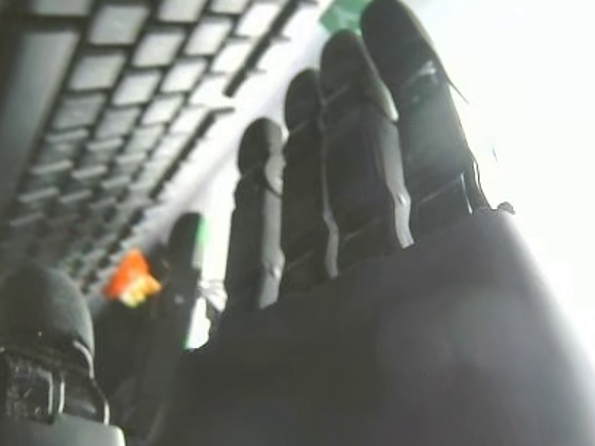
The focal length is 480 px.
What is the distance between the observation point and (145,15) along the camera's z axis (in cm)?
14.2

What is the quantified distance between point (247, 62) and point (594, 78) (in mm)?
281

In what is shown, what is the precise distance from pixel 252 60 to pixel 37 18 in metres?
0.105

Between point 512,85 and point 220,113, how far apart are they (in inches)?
10.14

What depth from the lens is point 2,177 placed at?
0.543 ft

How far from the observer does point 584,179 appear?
0.385m

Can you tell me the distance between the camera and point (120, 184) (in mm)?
229

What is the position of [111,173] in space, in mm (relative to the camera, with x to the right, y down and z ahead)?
(-84, -22, 213)

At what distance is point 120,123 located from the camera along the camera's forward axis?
0.181 meters

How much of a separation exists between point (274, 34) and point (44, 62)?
0.099 metres

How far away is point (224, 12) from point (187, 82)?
0.033m

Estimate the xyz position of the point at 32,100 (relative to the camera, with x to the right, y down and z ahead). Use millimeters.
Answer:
(-80, -37, 141)

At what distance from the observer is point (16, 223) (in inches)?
7.87

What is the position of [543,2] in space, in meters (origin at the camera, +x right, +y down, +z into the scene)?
(0.177, -0.159, 0.351)

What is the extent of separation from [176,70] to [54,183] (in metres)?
0.069

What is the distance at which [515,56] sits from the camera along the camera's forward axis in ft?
1.220

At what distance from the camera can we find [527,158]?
397 millimetres

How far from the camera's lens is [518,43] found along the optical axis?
367 millimetres
